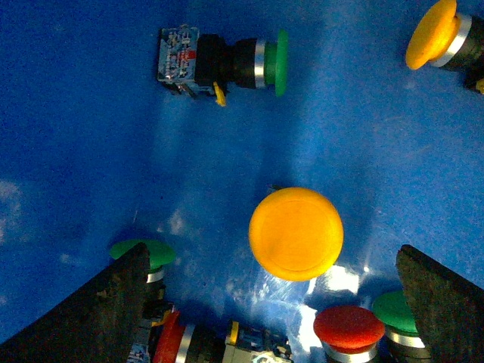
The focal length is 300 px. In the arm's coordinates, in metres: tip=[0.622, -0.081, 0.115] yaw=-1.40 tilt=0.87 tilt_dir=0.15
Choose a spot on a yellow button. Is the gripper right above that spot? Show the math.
Yellow button: at (295, 234)
Spot straight below the gripper: (262, 254)
Error right in the picture ≈ 0.012 m
Error up in the picture ≈ 0.007 m
Picture right, in the arm's axes = (cos(yaw), sin(yaw)) = (cos(-1.40), sin(-1.40)) = (0.170, -0.985)
Picture up, in the arm's axes = (-sin(yaw), cos(yaw)) = (0.985, 0.170)
Move = error right · picture right + error up · picture up = 0.012 · (0.170, -0.985) + 0.007 · (0.985, 0.170) = (0.009, -0.011) m
New position = tip + move = (0.622, -0.081) + (0.009, -0.011) = (0.631, -0.092) m
Length of the move = √(0.009² + (-0.011)²) = 0.014 m
Lined up (within 0.02 m)? 0.014 < 0.02, so yes
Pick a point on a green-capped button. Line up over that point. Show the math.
Green-capped button: at (227, 61)
Spot straight below the gripper: (262, 254)
Error right in the picture ≈ -0.018 m
Error up in the picture ≈ 0.104 m
Picture right, in the arm's axes = (cos(yaw), sin(yaw)) = (cos(-1.40), sin(-1.40)) = (0.170, -0.985)
Picture up, in the arm's axes = (-sin(yaw), cos(yaw)) = (0.985, 0.170)
Move = error right · picture right + error up · picture up = -0.018 · (0.170, -0.985) + 0.104 · (0.985, 0.170) = (0.099, 0.035) m
New position = tip + move = (0.622, -0.081) + (0.099, 0.035) = (0.721, -0.046) m
Length of the move = √(0.099² + 0.035²) = 0.105 m
Lined up before moving (within 0.02 m)? 0.105 ≥ 0.02, so no
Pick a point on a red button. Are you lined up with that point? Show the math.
Red button: at (349, 327)
Spot straight below the gripper: (262, 254)
Error right in the picture ≈ 0.051 m
Error up in the picture ≈ -0.030 m
Picture right, in the arm's axes = (cos(yaw), sin(yaw)) = (cos(-1.40), sin(-1.40)) = (0.170, -0.985)
Picture up, in the arm's axes = (-sin(yaw), cos(yaw)) = (0.985, 0.170)
Move = error right · picture right + error up · picture up = 0.051 · (0.170, -0.985) + (-0.030) · (0.985, 0.170) = (-0.021, -0.055) m
New position = tip + move = (0.622, -0.081) + (-0.021, -0.055) = (0.601, -0.136) m
Length of the move = √((-0.021)² + (-0.055)²) = 0.059 m
Lined up (within 0.02 m)? 0.059 ≥ 0.02, so no
